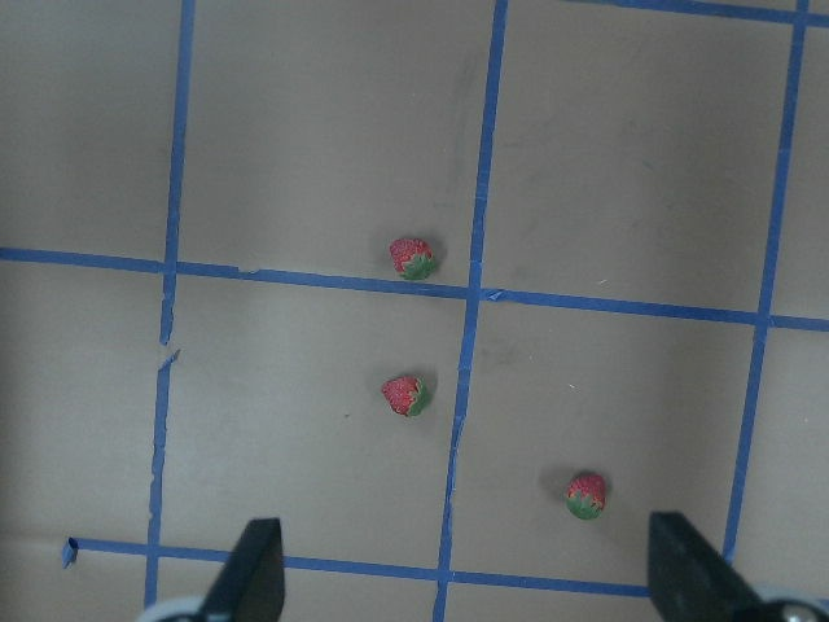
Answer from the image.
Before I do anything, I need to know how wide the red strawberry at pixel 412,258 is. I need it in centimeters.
3.2 cm

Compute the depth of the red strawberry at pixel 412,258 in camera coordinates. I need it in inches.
17.8 in

